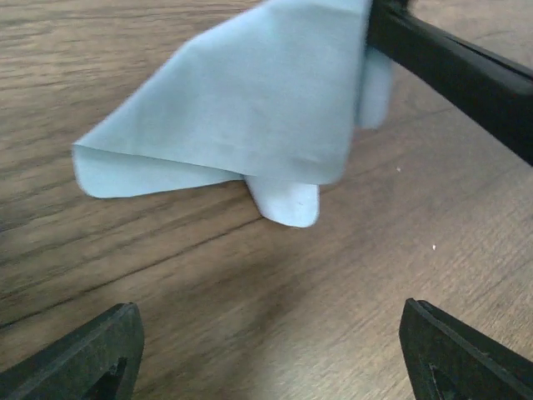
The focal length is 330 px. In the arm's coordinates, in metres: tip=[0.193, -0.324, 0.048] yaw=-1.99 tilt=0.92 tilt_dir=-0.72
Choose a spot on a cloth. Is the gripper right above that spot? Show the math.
Cloth: pixel (260, 102)
Spot straight below the gripper: (236, 330)
Error right in the image: about -0.006 m (as if seen from straight overhead; perspective puts the point's pixel right of the landing spot)
Error up in the image: about 0.076 m
Image right, in the arm's axes = (cos(yaw), sin(yaw)) = (cos(-1.99), sin(-1.99)) = (-0.407, -0.913)
Image up, in the arm's axes = (-sin(yaw), cos(yaw)) = (0.913, -0.407)
Move = error right * image right + error up * image up = -0.006 * (-0.407, -0.913) + 0.076 * (0.913, -0.407) = (0.072, -0.025) m
New position = tip + move = (0.193, -0.324) + (0.072, -0.025) = (0.265, -0.349) m
Length of the move = sqrt(0.072^2 + (-0.025)^2) = 0.076 m
Lined up (within 0.02 m)? 0.076 >= 0.02, so no
